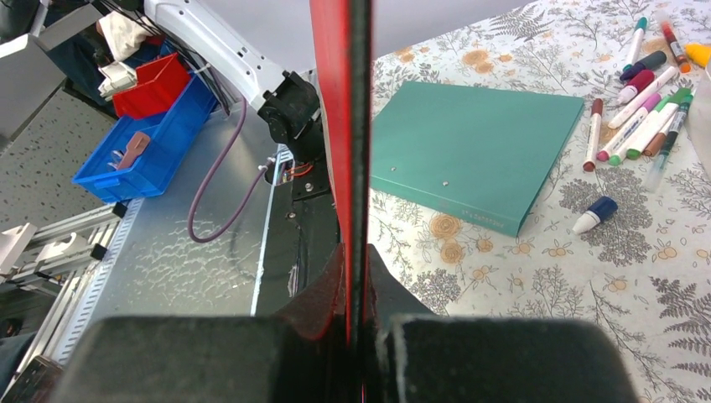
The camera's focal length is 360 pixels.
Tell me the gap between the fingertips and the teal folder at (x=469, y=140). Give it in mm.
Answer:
My estimate: 429 mm.
